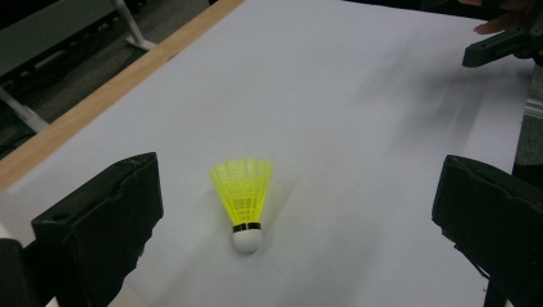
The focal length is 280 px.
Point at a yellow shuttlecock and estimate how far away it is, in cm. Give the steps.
Position in the image: (240, 177)
Endpoints: (240, 159), (240, 251)
Size in the image = 251 − 159 = 92 px
Actual size ≈ 8.3 cm
Depth = focal length × actual size / size in the image = 280 × 8.3 / 92 = 25.3 cm
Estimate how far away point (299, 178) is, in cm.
30.0
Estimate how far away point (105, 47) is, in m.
1.827
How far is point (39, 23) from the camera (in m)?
1.426
